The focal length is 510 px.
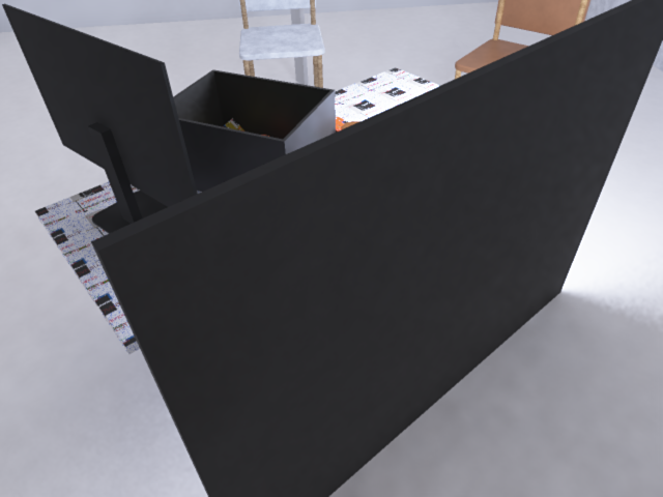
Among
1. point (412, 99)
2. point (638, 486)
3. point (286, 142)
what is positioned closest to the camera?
point (412, 99)

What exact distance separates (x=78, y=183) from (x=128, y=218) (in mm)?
1481

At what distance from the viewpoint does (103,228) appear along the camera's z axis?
1306 millimetres

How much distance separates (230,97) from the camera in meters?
1.55

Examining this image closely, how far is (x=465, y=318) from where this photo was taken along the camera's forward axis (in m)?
1.38

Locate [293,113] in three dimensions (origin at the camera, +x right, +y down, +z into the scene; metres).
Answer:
(-0.112, -0.399, 1.490)

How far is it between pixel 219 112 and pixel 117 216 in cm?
47.7

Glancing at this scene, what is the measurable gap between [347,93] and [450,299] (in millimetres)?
973

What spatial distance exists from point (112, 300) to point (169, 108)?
0.47 meters

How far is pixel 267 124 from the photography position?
1.56m

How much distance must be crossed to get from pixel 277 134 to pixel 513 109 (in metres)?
0.80

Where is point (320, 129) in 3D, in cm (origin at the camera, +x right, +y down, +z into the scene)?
(-3.0, -32.2, 137.3)

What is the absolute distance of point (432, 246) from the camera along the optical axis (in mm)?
1032

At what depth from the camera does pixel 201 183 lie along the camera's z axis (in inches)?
55.43

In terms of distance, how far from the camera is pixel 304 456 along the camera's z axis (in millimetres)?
1139

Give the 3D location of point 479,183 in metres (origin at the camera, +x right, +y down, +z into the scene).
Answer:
(0.300, -0.131, 1.026)

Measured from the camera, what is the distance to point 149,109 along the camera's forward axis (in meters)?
0.98

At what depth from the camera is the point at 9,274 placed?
81.49 inches

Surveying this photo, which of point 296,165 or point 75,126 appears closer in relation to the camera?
point 296,165

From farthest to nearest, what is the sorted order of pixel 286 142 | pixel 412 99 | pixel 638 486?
pixel 638 486 > pixel 286 142 > pixel 412 99

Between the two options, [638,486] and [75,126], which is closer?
[75,126]

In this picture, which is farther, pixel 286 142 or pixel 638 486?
pixel 638 486

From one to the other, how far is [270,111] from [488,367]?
108.2 cm
